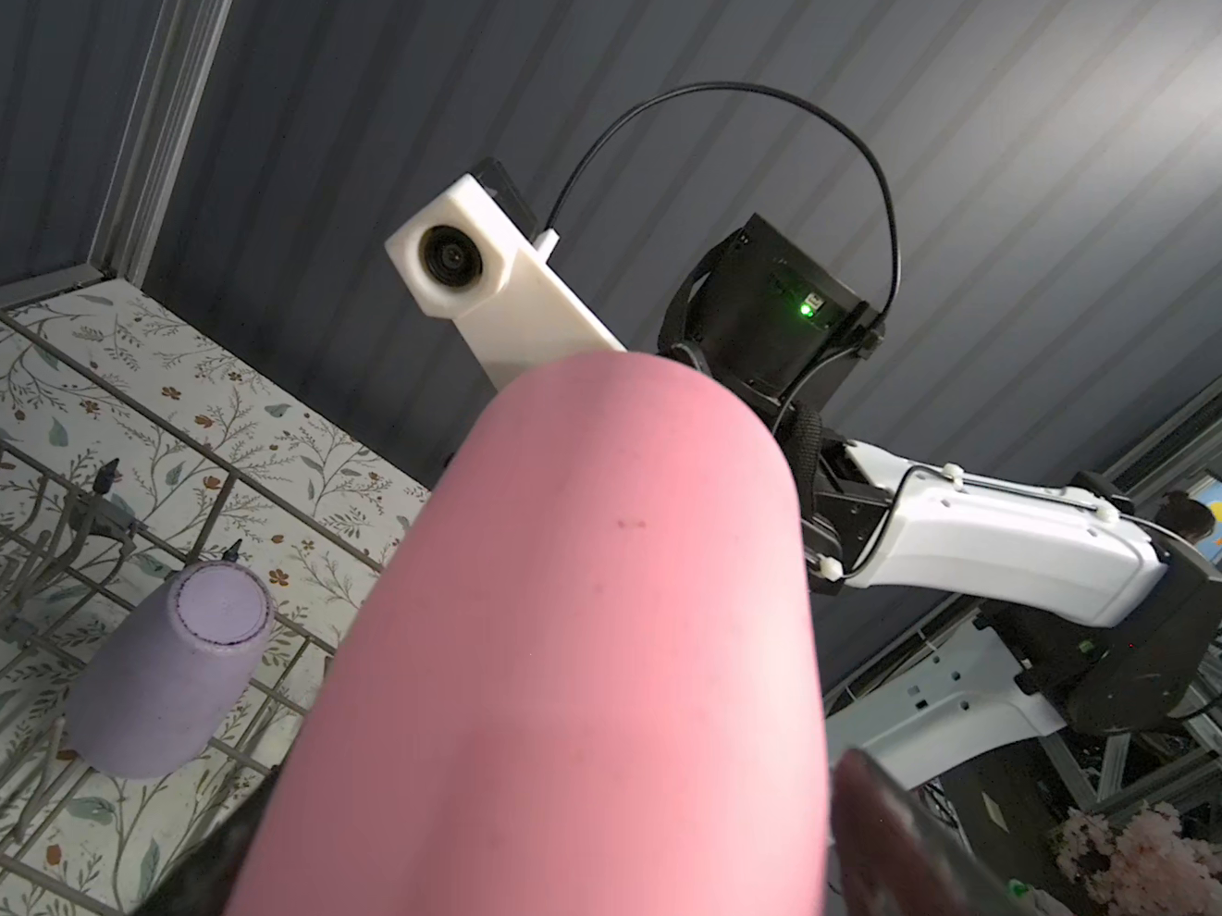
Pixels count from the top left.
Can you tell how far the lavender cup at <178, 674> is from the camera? I'd say 304 mm.
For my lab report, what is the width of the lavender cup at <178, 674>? About 71 mm across.
